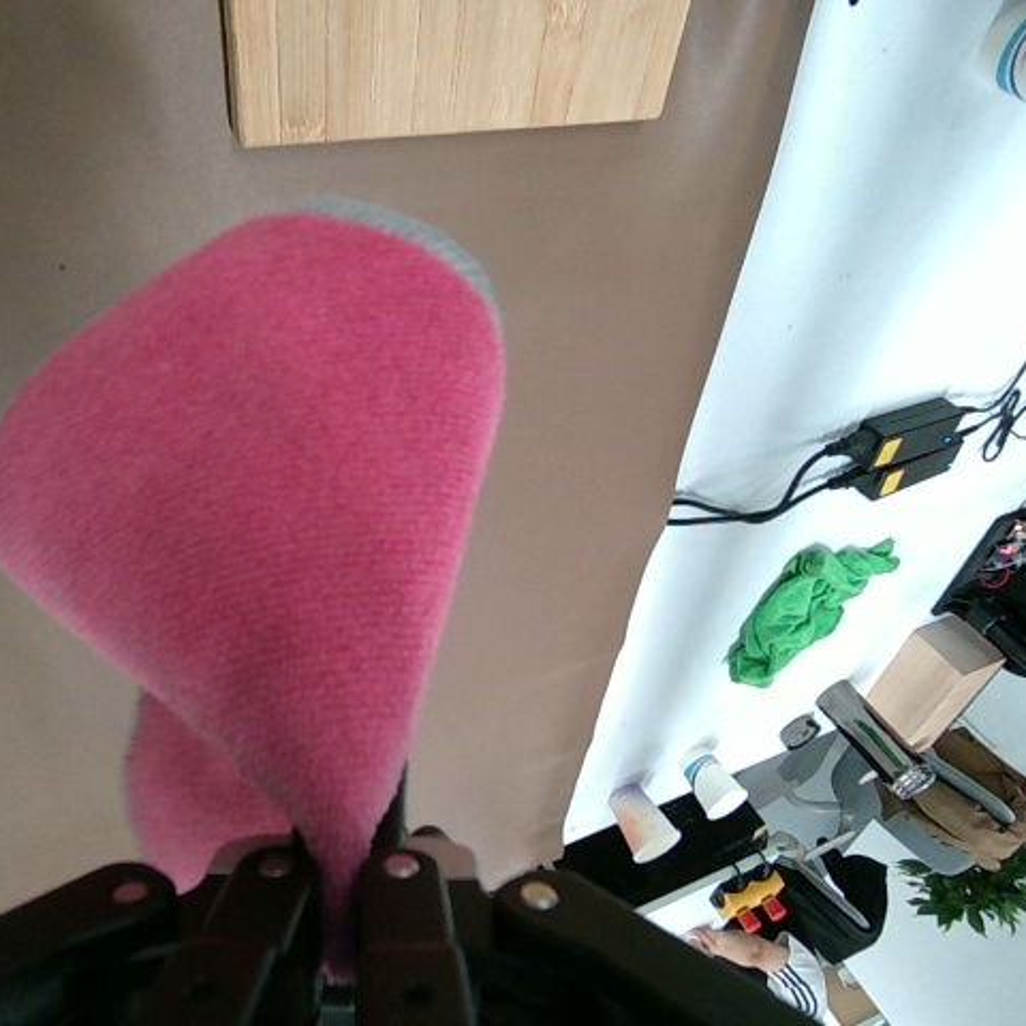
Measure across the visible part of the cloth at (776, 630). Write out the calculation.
True size: about 20.6 cm
Opposite edges: (732, 675), (857, 550)
Apparent size = sqrt((857 - 732)^2 + (675 - 550)^2) = 177 px
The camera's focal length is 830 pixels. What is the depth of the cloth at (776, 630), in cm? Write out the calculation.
Depth = focal length * true size / apparent size = 830 * 20.6 / 177 = 96.6 cm
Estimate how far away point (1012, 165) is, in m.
0.63
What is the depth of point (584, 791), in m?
1.09
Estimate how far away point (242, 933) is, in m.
0.10
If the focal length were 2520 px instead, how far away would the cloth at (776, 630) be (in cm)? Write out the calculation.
Depth = focal length * true size / apparent size = 2520 * 20.6 / 177 = 293.3 cm
